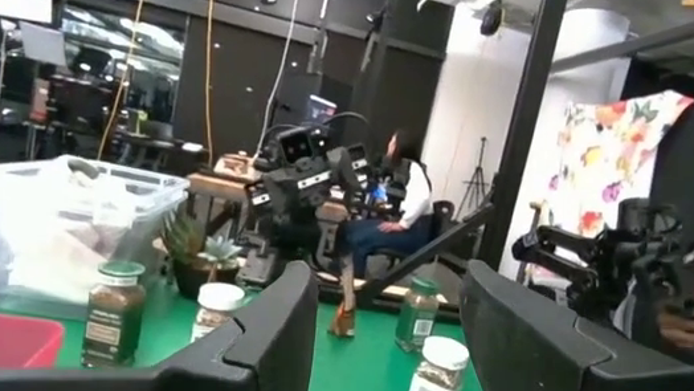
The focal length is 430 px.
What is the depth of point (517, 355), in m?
0.07
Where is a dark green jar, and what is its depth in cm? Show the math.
Location: (420, 305)
Opposite edges: (407, 351), (427, 280)
Size in pixels = √((427 − 407)² + (351 − 280)²) = 74 px
Actual size ≈ 11.5 cm
Depth = focal length × actual size ÷ size in pixels = 430 × 11.5 ÷ 74 = 66.8 cm
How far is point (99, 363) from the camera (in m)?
0.47
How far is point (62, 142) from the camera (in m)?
3.73
